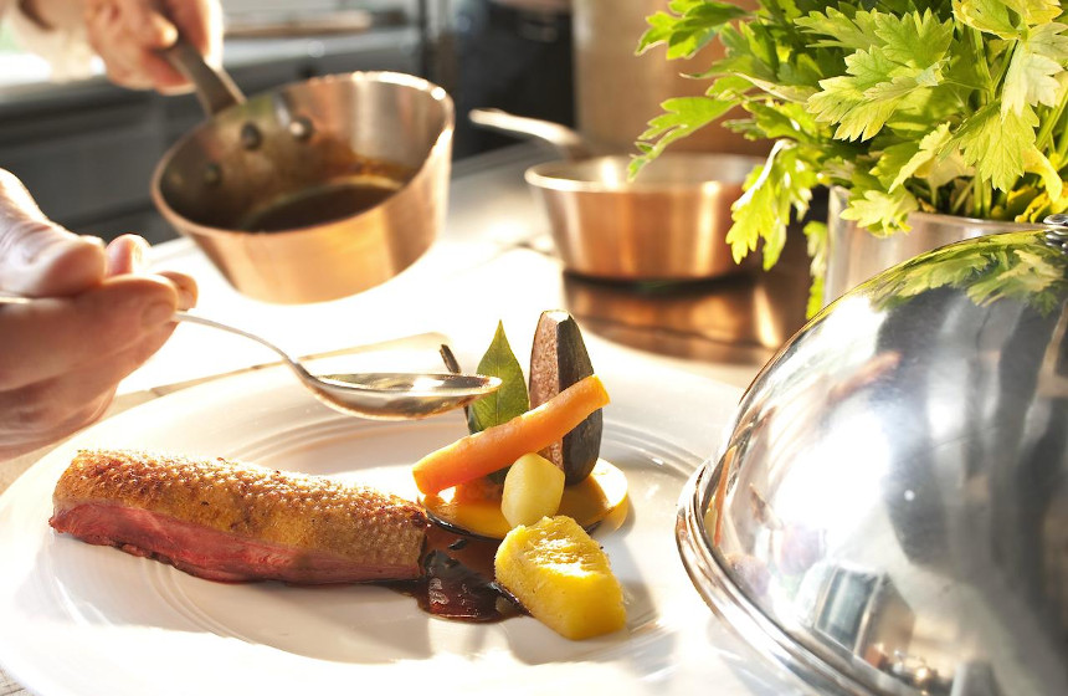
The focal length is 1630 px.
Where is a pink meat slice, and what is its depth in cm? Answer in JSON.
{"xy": [240, 517], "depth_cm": 54.1}
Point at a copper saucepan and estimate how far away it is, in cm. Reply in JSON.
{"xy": [311, 180], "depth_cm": 78.7}
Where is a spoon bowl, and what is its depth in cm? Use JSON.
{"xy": [375, 384], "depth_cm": 56.4}
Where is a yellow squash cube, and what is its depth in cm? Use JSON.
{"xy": [561, 578], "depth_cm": 50.8}
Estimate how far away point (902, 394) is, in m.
0.46
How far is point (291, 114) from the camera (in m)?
0.79
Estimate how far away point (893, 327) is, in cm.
47.3
